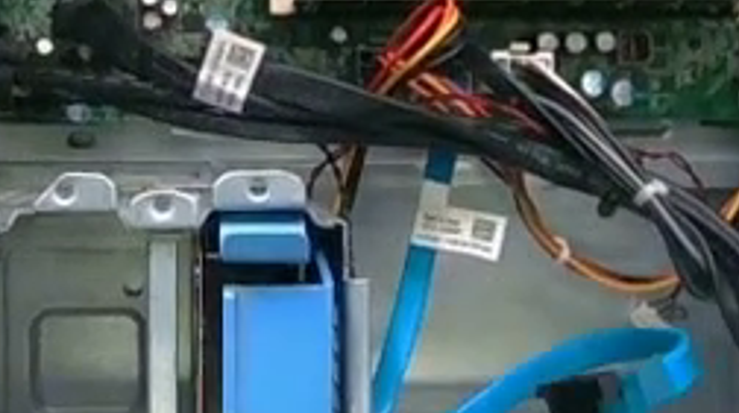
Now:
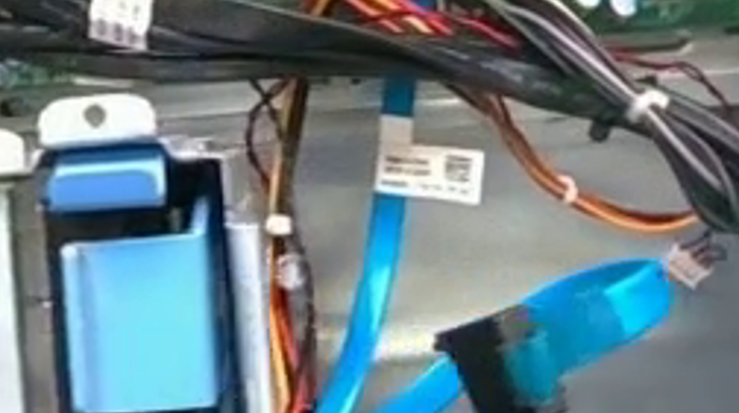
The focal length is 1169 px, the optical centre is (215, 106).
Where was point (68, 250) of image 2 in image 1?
[227, 292]
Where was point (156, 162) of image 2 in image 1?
[301, 226]
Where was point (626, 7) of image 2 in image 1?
[623, 97]
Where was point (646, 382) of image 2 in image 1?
out of view
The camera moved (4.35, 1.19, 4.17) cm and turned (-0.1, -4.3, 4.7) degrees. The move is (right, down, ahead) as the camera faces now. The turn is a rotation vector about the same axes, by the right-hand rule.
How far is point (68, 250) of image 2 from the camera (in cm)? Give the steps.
Match in image 1: (227, 292)
Lens distortion: small
Without the rotation = (227, 292) rotated by (0.1, 4.3, -4.7) degrees = (330, 285)
Disparity in x = 330 - 68 = 262 px
Pixels from centre = 330 - 215 = 115 px
Depth = (focal length × move right - pixels from centre × move ahead) / disparity = (1169 × 4.35 - 115 × 4.17) / 262 = (5085.15 - 479.55) / 262 = 4605.6 / 262 = 17.6 cm
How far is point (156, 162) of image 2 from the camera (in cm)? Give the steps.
Match in image 1: (301, 226)
Lens distortion: small
Without the rotation = (301, 226) rotated by (0.1, 4.3, -4.7) degrees = (399, 214)
Disparity in x = 399 - 156 = 243 px
Pixels from centre = 399 - 215 = 184 px
Depth = (focal length × move right - pixels from centre × move ahead) / disparity = (1169 × 4.35 - 184 × 4.17) / 243 = (5085.15 - 767.28) / 243 = 4317.87 / 243 = 17.8 cm
